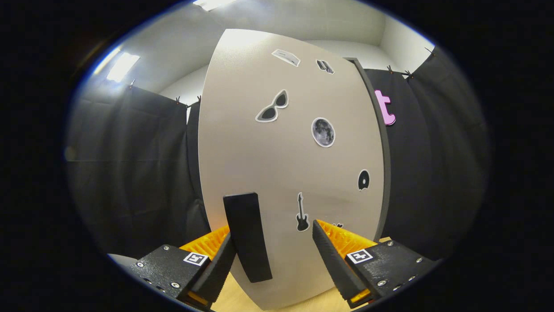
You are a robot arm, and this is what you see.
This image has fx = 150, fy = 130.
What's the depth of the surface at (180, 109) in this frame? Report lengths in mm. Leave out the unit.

1042

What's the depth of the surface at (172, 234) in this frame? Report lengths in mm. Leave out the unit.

764

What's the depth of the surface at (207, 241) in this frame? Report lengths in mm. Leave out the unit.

88

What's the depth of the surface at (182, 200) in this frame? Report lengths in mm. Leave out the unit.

935

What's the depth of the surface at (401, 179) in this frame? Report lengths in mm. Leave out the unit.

612

